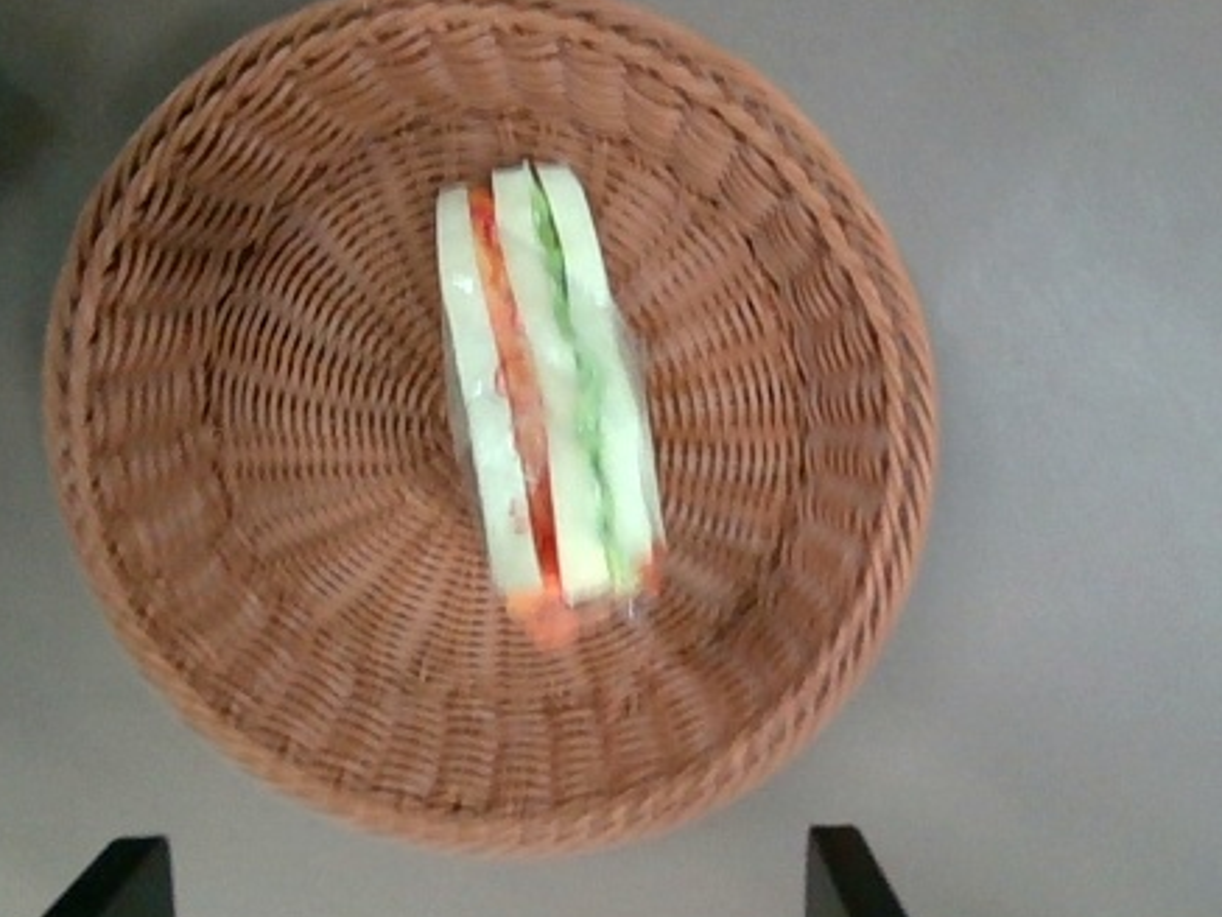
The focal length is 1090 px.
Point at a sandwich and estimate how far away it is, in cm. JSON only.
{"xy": [549, 420], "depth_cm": 29.6}
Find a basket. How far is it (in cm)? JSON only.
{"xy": [253, 434], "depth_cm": 39.4}
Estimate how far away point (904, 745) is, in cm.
43.3
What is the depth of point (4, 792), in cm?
45.7
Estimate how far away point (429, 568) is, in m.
0.40
